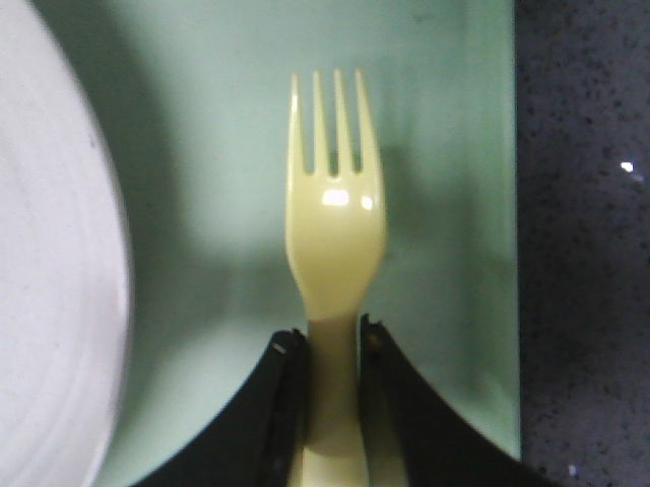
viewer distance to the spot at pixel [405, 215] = 14 cm
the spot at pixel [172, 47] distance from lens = 14 cm
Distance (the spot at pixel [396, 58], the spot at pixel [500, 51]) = 3 cm
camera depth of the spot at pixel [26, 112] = 14 cm
